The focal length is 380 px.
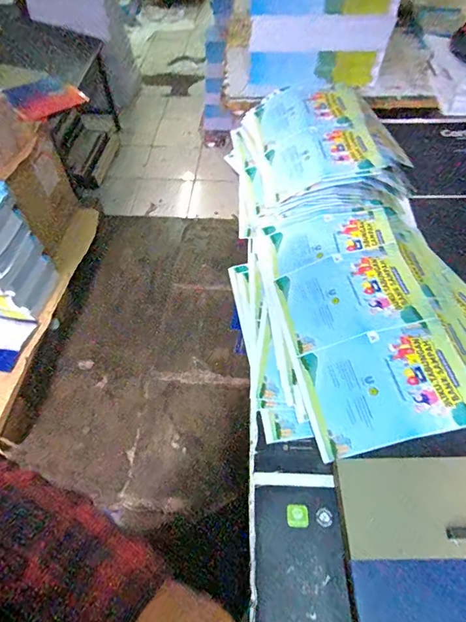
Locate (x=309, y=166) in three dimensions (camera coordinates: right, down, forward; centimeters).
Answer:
(14.5, -27.4, 72.0)

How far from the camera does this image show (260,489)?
1.608 feet

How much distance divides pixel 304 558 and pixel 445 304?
436mm

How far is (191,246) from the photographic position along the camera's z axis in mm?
1874

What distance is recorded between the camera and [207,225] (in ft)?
6.547

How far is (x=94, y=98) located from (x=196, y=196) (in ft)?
2.669

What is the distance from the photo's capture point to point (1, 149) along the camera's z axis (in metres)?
1.366

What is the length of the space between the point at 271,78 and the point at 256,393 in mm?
891

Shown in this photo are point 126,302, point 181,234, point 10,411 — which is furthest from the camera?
point 181,234

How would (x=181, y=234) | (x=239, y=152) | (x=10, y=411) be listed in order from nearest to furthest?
(x=239, y=152)
(x=10, y=411)
(x=181, y=234)

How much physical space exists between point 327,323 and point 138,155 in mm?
2178

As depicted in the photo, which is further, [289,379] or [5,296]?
[5,296]

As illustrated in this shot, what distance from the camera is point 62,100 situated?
5.895ft

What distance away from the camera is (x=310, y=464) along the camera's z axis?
50.5cm

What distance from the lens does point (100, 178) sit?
2.318m

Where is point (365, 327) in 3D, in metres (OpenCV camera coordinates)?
(0.197, 0.025, 0.563)

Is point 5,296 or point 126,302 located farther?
point 126,302

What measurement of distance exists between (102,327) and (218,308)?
498 mm

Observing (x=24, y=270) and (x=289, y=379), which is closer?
(x=289, y=379)

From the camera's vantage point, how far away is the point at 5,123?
1316 mm

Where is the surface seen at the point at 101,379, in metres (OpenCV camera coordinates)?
(-0.503, 0.263, 1.454)

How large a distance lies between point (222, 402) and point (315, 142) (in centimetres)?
95.4

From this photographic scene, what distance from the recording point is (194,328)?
1617 mm
